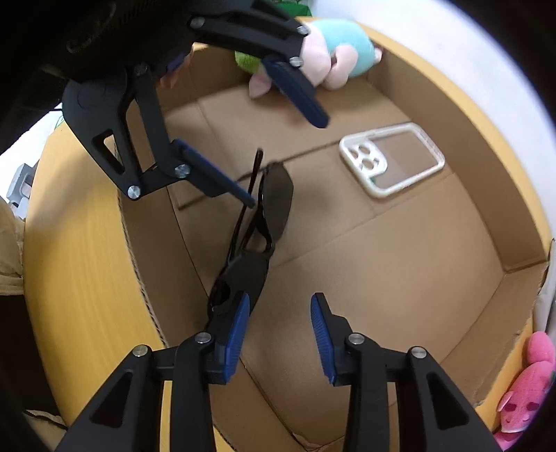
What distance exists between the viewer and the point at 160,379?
0.202ft

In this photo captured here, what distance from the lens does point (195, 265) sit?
6.73 inches

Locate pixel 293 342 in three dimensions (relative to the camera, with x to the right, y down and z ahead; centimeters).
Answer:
(1.1, 8.1, 15.4)

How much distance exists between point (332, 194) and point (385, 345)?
14.6cm

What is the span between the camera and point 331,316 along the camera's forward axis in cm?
9.1

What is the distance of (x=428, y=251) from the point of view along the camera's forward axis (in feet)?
0.583

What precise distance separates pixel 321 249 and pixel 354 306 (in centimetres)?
5.6

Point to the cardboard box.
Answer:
(469, 139)

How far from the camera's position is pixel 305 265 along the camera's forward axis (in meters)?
0.173

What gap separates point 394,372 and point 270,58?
163mm

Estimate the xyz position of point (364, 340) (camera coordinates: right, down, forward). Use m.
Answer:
(0.033, 0.039, 0.071)

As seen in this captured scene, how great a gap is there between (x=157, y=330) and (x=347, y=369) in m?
0.086

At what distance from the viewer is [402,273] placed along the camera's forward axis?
17.1 cm

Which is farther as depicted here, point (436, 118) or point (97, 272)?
point (436, 118)

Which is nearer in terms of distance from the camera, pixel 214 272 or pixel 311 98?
pixel 311 98

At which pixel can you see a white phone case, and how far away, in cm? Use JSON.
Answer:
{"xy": [393, 160], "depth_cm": 20.9}

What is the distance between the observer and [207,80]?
0.723ft

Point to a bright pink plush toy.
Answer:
(525,389)

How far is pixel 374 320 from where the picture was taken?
0.159 metres

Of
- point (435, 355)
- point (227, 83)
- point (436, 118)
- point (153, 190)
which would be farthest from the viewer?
point (227, 83)
